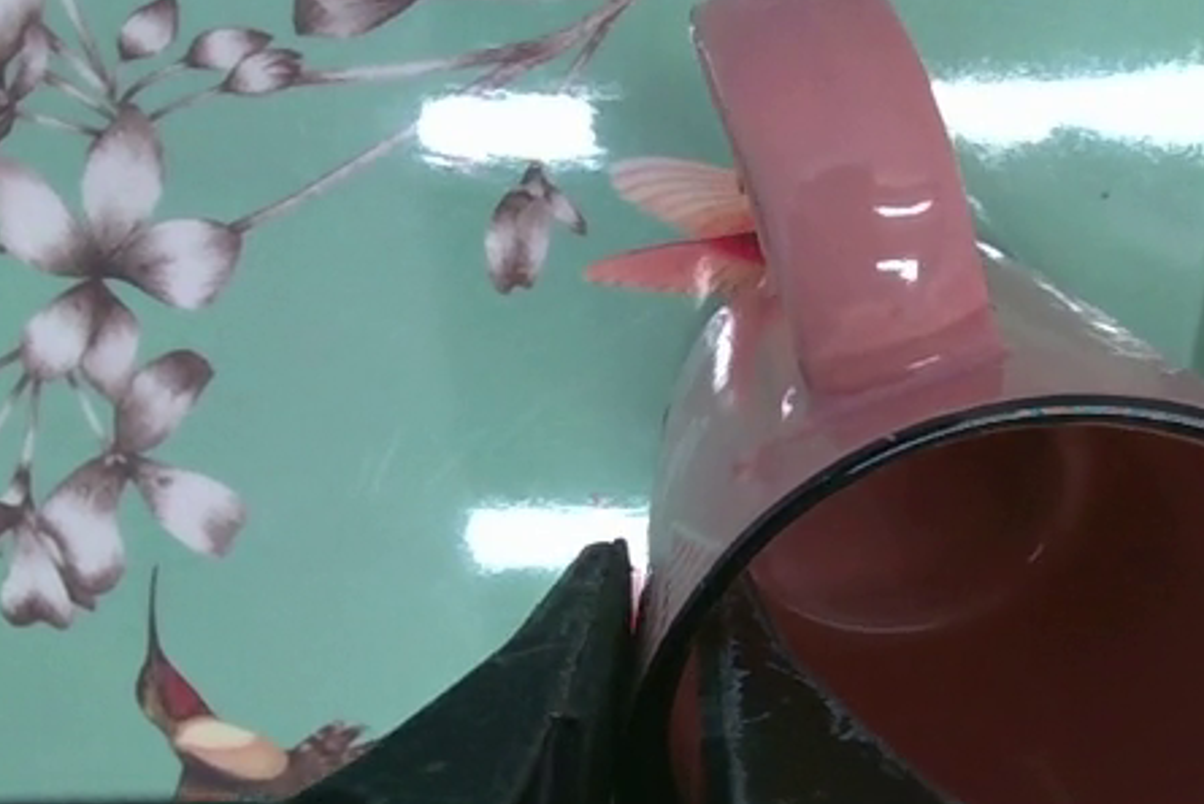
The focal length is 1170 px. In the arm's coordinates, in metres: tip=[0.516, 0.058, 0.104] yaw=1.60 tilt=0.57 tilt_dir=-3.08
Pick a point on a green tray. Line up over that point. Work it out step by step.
Green tray: at (355, 496)
Going straight down, the gripper lands at: (667, 568)
Error right in the image ≈ -0.068 m
Error up in the image ≈ -0.024 m (measured in the arm's xy plane; from this camera angle, the point appears above the landing spot)
Image right, in the arm's axes = (cos(yaw), sin(yaw)) = (cos(1.60), sin(1.60)) = (-0.029, 1.000)
Image up, in the arm's axes = (-sin(yaw), cos(yaw)) = (-1.000, -0.029)
Move = error right × image right + error up × image up = -0.068 × (-0.029, 1.000) + (-0.024) × (-1.000, -0.029) = (0.026, -0.067) m
Goal = tip + move = (0.516, 0.058) + (0.026, -0.067) = (0.542, -0.009) m
Length of the move = √(0.026² + (-0.067)²) = 0.072 m
Lined up before the move (within 0.02 m)? 0.072 ≥ 0.02, so no
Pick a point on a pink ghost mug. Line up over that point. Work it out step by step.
Pink ghost mug: at (1105, 605)
Going straight down, the gripper lands at: (667, 568)
Error right in the image ≈ 0.065 m
Error up in the image ≈ -0.016 m
Image right, in the arm's axes = (cos(yaw), sin(yaw)) = (cos(1.60), sin(1.60)) = (-0.029, 1.000)
Image up, in the arm's axes = (-sin(yaw), cos(yaw)) = (-1.000, -0.029)
Move = error right × image right + error up × image up = 0.065 × (-0.029, 1.000) + (-0.016) × (-1.000, -0.029) = (0.014, 0.065) m
Goal = tip + move = (0.516, 0.058) + (0.014, 0.065) = (0.530, 0.123) m
Length of the move = √(0.014² + 0.065²) = 0.066 m
Lined up before the move (within 0.02 m)? 0.066 ≥ 0.02, so no
